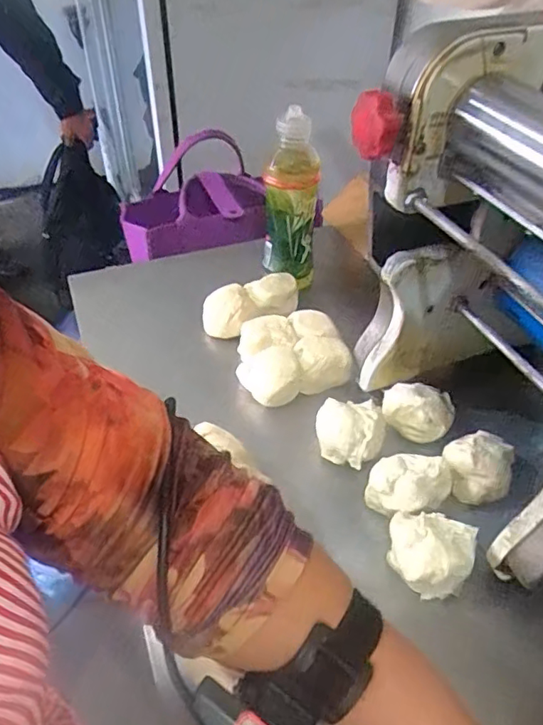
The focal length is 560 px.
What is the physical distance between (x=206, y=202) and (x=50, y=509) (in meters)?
0.742

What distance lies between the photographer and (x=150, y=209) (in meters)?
0.991

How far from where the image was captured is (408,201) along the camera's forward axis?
17.36 inches

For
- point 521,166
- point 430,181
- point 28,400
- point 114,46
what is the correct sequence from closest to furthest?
point 28,400
point 521,166
point 430,181
point 114,46

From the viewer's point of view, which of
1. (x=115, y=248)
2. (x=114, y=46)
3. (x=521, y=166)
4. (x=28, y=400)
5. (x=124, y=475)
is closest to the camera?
(x=28, y=400)

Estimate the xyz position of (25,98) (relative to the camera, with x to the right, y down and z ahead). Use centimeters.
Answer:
(-72.9, -78.2, 166.0)

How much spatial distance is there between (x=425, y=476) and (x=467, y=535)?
0.062 m

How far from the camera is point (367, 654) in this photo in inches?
10.79

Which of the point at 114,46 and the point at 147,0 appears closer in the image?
the point at 147,0

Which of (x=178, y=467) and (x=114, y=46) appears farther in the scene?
(x=114, y=46)

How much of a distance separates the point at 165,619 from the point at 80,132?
1.768 m

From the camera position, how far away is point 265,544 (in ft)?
0.907

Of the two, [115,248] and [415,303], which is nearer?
[415,303]

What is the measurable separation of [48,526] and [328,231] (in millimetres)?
647

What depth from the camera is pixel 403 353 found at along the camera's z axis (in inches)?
23.56

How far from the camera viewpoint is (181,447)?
29.1 centimetres

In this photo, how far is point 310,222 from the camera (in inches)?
28.10

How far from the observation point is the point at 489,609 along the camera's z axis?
18.38 inches

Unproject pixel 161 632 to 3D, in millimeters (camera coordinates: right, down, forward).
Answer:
(-56, 139, 289)

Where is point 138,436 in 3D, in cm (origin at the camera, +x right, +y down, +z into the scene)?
(-6.4, 3.6, 27.1)

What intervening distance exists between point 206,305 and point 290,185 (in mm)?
175

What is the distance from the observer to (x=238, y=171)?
99.1 centimetres

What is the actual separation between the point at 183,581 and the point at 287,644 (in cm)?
6.0
